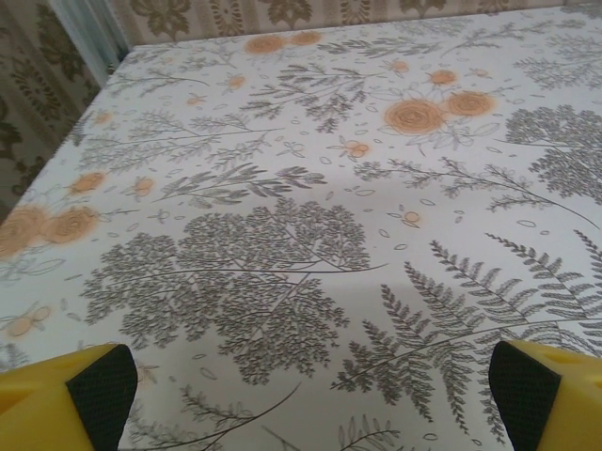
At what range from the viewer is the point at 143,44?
429 mm

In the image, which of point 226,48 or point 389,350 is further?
point 226,48

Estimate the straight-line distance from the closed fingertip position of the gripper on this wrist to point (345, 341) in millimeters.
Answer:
76

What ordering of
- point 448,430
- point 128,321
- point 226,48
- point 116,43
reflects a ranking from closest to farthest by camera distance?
1. point 448,430
2. point 128,321
3. point 226,48
4. point 116,43

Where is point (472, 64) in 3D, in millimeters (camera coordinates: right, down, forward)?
(136, -130, 292)

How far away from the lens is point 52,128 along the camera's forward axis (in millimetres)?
364

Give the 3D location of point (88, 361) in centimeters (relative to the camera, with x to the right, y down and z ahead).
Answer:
(-4.7, 3.0, 8.0)

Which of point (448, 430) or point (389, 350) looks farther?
point (389, 350)

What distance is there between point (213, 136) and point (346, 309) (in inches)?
6.69

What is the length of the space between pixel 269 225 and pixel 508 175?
5.67 inches

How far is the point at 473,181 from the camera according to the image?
0.705 ft

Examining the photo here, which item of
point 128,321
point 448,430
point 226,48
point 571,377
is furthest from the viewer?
point 226,48

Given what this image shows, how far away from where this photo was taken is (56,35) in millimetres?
374

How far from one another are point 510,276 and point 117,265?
20.9cm

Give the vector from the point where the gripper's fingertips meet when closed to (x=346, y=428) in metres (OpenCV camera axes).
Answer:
(0.015, 0.046, 0.050)

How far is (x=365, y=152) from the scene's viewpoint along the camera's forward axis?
0.794ft

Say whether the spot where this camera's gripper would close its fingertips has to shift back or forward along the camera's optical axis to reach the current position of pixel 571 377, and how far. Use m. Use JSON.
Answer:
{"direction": "back", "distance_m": 0.024}

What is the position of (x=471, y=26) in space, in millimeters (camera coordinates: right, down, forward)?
(153, -182, 331)

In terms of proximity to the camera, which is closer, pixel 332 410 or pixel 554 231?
pixel 332 410

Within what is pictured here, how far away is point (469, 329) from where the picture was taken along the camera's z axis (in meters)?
0.16

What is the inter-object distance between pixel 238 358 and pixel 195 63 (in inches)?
11.65

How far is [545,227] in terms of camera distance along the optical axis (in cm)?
19.0

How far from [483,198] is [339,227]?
0.08 metres

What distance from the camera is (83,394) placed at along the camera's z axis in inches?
2.96

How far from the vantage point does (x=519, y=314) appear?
16.3cm

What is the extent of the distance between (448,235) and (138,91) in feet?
0.97

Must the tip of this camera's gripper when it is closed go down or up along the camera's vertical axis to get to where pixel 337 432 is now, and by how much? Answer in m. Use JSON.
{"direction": "down", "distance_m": 0.047}
